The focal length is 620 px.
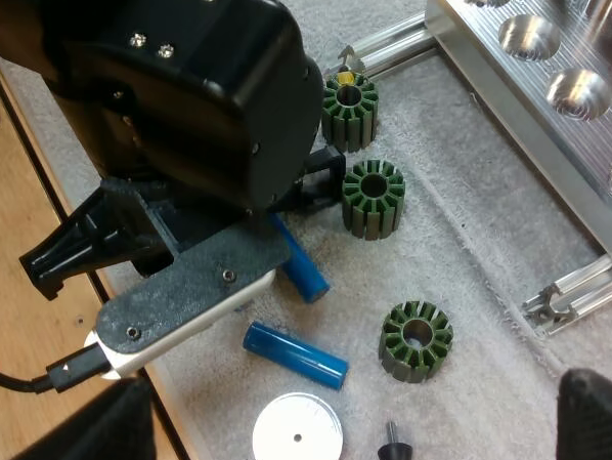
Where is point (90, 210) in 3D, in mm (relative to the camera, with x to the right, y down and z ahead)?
(-102, -9, 301)

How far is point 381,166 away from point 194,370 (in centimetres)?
17.0

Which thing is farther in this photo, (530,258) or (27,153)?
(27,153)

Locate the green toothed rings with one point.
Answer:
[416,338]

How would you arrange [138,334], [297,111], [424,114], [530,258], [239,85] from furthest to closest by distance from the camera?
[424,114], [530,258], [138,334], [297,111], [239,85]

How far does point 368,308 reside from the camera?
15.37 inches

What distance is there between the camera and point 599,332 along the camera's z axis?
377mm

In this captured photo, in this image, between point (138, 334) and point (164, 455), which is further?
point (164, 455)

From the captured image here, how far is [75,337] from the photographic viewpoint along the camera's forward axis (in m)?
0.393

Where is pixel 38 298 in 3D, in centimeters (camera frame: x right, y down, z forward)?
(-17.1, 4.4, 40.5)

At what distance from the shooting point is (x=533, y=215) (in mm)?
412

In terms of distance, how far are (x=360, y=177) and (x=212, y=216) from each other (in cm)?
14.1

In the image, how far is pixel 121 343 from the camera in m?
0.243

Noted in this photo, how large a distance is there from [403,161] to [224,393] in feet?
0.645

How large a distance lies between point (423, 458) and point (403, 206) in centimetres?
16.0

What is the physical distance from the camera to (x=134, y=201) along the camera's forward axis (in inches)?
10.47

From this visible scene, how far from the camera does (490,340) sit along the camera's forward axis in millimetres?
378

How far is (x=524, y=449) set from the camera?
350 millimetres
